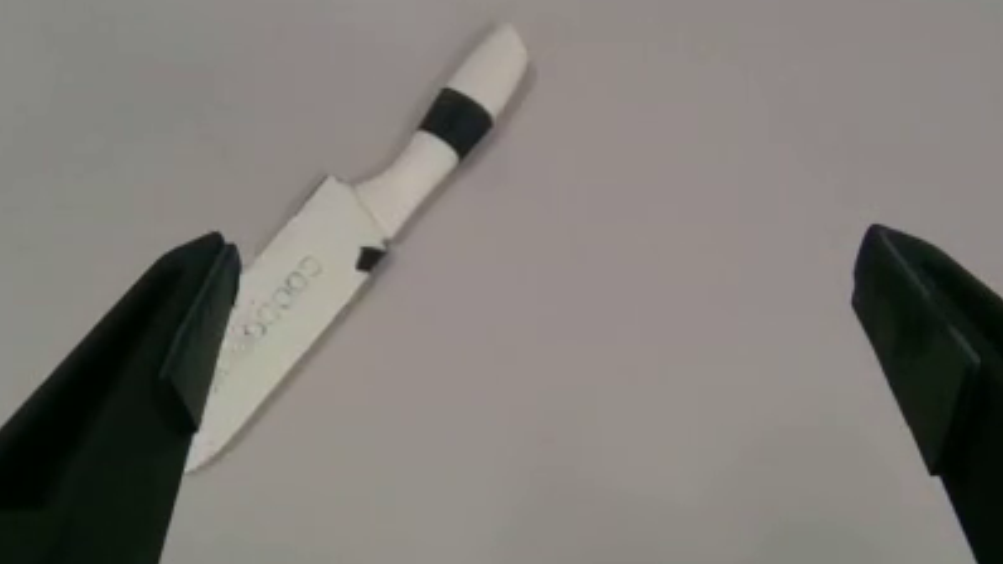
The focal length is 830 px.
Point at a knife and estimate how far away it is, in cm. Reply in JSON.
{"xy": [308, 273], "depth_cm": 33.4}
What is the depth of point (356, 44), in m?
0.36
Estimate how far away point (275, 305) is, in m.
0.33
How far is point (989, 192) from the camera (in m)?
0.40
